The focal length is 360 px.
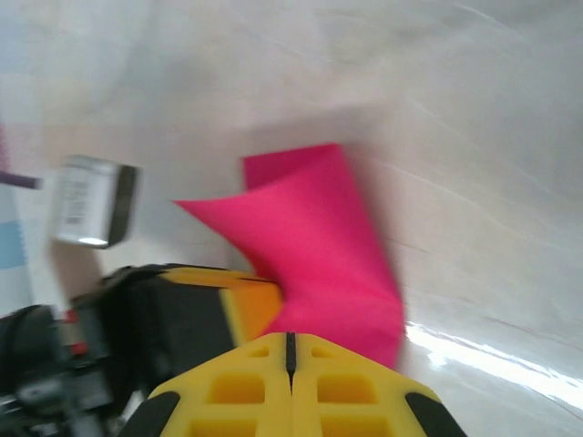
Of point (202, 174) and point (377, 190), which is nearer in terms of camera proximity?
point (377, 190)

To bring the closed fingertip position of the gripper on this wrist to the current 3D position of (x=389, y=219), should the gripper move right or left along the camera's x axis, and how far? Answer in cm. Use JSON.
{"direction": "right", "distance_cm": 4.3}

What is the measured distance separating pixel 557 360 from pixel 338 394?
9.8 centimetres

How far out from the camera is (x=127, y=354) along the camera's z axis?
0.546 ft

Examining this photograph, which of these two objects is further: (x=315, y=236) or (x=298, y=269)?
(x=298, y=269)

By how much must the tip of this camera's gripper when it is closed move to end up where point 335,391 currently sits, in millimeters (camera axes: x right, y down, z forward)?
(8, -1, -22)

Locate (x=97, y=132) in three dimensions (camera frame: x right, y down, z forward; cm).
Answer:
(-18.0, -8.3, 33.6)

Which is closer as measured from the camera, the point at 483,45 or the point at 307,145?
the point at 483,45

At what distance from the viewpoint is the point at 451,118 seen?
0.428 ft

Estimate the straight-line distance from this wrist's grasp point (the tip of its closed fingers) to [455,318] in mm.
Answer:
83

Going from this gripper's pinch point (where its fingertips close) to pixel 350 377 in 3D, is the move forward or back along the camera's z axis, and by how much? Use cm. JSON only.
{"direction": "back", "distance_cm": 2.3}

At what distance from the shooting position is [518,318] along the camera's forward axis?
0.128 metres

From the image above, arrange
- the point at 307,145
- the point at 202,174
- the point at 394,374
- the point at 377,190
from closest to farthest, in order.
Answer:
the point at 394,374
the point at 377,190
the point at 307,145
the point at 202,174

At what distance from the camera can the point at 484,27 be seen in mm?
119

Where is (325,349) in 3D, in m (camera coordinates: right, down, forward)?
(0.009, 0.029, 0.080)

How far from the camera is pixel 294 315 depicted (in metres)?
0.200

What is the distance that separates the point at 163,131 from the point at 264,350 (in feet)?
0.718

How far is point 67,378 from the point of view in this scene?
0.156 metres

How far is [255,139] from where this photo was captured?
19.9 centimetres

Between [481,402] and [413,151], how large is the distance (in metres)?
0.104

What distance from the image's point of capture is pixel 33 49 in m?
0.410

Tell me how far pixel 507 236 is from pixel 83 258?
18.9cm

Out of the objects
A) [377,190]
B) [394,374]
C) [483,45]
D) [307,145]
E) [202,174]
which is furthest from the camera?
[202,174]

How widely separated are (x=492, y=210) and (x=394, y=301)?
0.187 ft

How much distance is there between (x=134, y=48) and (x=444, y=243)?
0.841ft

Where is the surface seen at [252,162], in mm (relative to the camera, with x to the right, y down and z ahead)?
(-20, -33, 204)

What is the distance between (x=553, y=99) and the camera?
110 mm
